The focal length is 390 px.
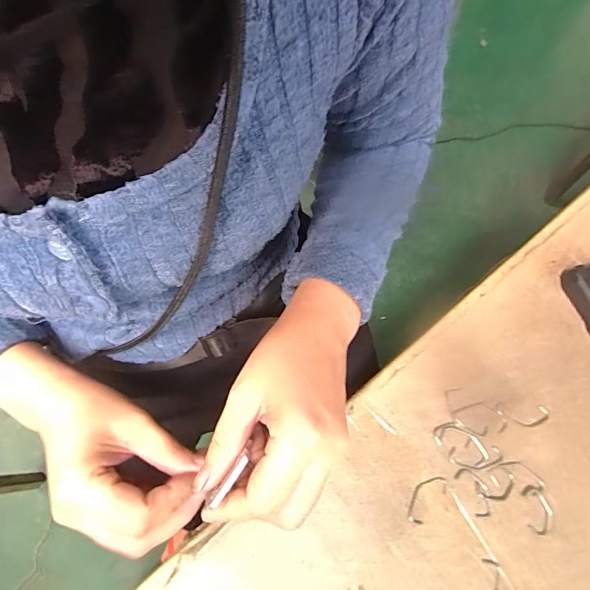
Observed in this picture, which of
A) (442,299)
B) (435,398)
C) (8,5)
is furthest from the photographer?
(442,299)

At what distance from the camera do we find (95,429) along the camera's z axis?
0.226 m

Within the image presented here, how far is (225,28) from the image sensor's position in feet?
0.456

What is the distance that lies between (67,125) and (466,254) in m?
1.501

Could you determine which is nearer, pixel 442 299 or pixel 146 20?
pixel 146 20

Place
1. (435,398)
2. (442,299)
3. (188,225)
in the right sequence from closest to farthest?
(188,225)
(435,398)
(442,299)

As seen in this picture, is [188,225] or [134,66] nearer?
[134,66]

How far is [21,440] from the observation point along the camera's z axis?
1.074 metres

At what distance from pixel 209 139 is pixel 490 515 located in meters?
0.325

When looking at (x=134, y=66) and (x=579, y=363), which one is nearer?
(x=134, y=66)

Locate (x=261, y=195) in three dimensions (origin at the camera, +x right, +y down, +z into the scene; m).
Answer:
(-0.016, -0.047, 0.182)

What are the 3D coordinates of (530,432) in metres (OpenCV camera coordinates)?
(0.187, 0.109, 0.328)

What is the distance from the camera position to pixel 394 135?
27.3 cm

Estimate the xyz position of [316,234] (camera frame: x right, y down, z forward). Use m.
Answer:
(0.014, -0.043, 0.274)

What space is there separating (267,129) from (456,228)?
4.936ft

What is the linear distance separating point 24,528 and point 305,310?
3.820 ft

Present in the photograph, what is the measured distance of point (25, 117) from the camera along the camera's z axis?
0.140 meters

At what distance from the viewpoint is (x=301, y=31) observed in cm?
14.9

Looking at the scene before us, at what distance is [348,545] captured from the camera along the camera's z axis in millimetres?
298

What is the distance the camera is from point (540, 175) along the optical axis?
1.404 metres

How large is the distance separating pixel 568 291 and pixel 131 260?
376 mm

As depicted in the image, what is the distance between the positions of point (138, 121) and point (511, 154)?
1710 millimetres

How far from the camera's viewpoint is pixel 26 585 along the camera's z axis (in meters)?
0.919
